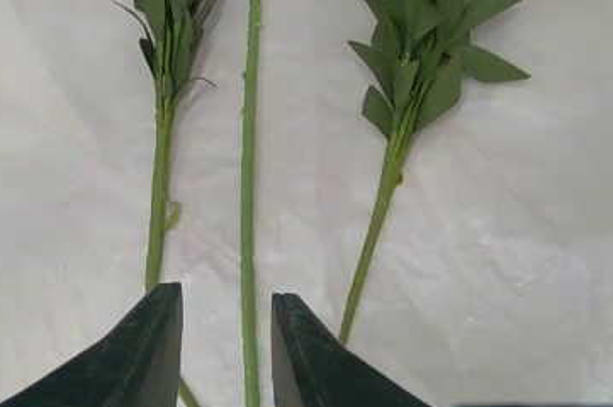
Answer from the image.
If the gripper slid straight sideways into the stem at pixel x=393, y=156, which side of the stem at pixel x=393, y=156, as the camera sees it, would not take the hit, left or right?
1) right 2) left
1
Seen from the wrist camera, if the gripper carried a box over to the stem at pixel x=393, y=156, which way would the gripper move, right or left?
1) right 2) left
1
